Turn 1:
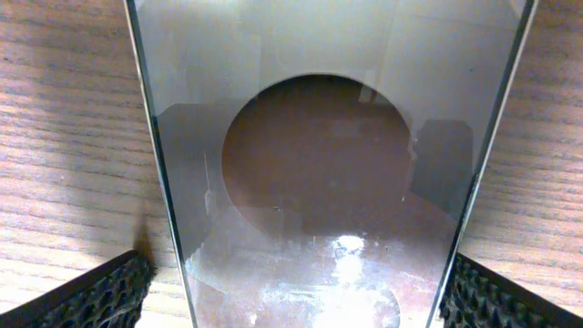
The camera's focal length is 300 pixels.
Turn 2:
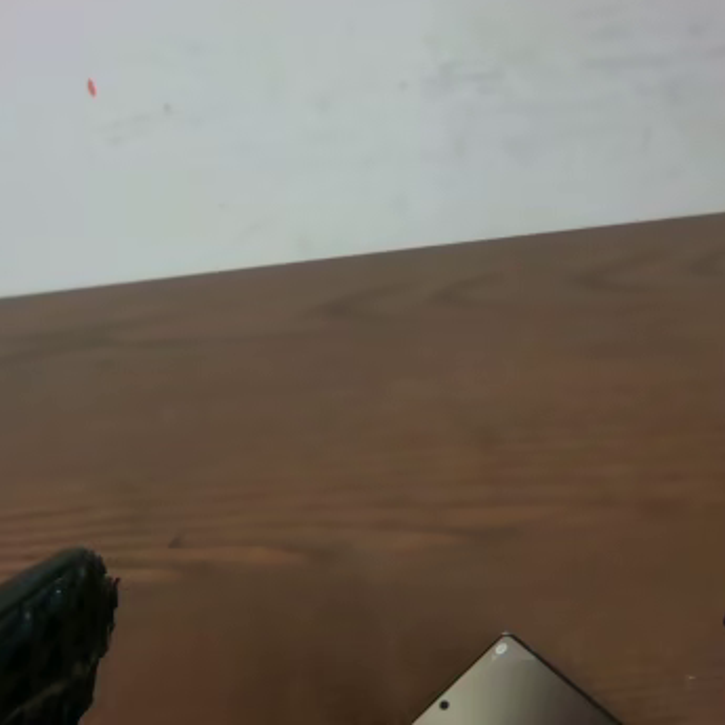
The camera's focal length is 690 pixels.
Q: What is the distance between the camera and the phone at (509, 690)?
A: 0.243 m
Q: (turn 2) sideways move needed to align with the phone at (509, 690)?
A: right 0.030 m
